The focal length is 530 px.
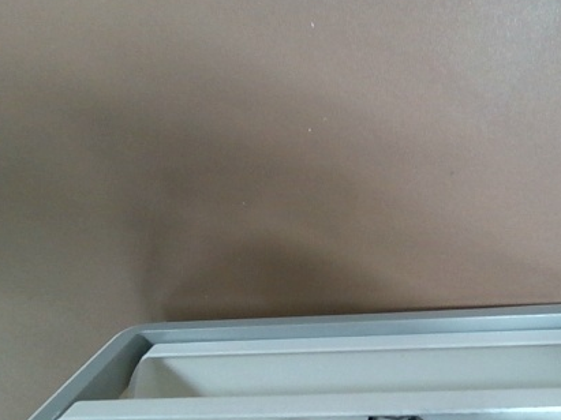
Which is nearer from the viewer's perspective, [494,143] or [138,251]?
[494,143]

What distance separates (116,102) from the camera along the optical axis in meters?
0.267

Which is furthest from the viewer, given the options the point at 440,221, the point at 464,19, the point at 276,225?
the point at 276,225

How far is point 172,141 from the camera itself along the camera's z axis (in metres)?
0.267

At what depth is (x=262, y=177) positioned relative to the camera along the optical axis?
0.261 metres

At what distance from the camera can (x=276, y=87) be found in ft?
0.810

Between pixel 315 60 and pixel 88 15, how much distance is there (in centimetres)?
10.7

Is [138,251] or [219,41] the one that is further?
[138,251]

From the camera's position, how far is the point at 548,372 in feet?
0.728

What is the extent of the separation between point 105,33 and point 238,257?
0.122 m

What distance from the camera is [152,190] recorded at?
0.277 m

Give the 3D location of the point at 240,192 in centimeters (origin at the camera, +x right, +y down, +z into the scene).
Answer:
(-1.9, -0.8, 26.6)

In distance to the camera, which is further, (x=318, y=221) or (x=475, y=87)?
(x=318, y=221)

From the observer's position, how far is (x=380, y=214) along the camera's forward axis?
252mm

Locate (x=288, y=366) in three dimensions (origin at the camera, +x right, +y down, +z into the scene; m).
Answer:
(0.004, 0.077, 0.258)

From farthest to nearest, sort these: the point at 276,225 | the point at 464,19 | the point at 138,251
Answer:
1. the point at 138,251
2. the point at 276,225
3. the point at 464,19

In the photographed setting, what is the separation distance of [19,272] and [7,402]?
97 millimetres

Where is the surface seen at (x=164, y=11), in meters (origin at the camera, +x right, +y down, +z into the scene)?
(-0.051, -0.088, 0.249)

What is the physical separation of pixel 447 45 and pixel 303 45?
6.2 cm

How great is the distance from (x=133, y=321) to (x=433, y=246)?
0.563 ft

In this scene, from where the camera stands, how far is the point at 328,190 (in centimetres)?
25.5

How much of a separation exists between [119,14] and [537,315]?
237 millimetres

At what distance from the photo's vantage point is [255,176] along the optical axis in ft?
0.858
